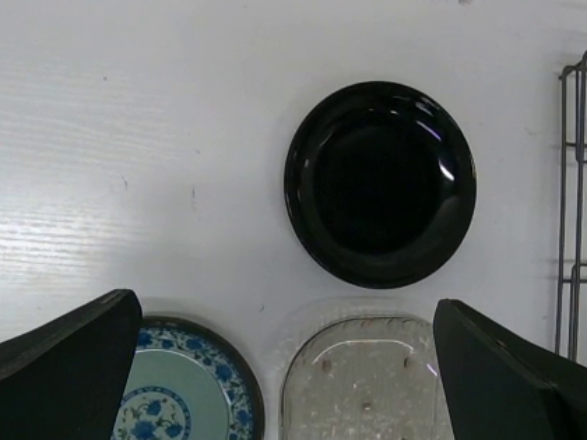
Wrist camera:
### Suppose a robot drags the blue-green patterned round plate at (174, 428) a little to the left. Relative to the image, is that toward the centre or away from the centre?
Away from the centre

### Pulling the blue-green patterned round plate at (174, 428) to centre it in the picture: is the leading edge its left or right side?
Right

